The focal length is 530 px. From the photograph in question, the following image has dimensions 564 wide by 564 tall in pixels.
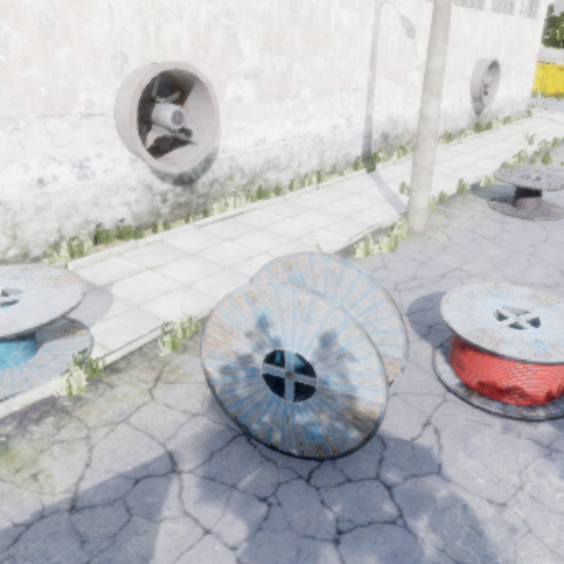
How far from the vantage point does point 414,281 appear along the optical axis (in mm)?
9853

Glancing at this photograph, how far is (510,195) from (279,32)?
8042 millimetres

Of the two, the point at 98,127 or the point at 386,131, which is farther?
the point at 386,131

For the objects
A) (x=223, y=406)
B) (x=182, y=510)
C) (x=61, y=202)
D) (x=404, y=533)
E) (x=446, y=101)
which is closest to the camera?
(x=404, y=533)

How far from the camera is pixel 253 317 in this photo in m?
5.41

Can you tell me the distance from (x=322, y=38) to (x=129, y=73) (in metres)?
6.24

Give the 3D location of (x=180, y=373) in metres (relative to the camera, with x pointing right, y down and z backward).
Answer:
(-1.30, 1.19, -7.33)

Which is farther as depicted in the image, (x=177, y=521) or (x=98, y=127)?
(x=98, y=127)

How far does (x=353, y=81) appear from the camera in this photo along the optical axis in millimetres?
16039

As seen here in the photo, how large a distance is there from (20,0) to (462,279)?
8937 millimetres

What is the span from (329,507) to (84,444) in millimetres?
2775

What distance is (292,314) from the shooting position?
5.16 metres

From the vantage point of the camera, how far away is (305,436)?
573 centimetres

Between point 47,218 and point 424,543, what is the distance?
336 inches

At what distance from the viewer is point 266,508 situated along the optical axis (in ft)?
17.6

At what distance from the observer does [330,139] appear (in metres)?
16.1

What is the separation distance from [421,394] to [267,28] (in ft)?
32.6

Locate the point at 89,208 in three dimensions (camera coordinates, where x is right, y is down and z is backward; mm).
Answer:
(-3690, -1488, -10825)

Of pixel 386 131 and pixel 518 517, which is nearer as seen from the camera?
pixel 518 517

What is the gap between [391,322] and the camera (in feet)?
18.6

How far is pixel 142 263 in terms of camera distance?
10.5 metres

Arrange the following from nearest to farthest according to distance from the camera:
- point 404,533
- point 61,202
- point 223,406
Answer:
point 404,533 < point 223,406 < point 61,202

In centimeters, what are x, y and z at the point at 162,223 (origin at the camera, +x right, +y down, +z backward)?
(-262, -137, -1227)
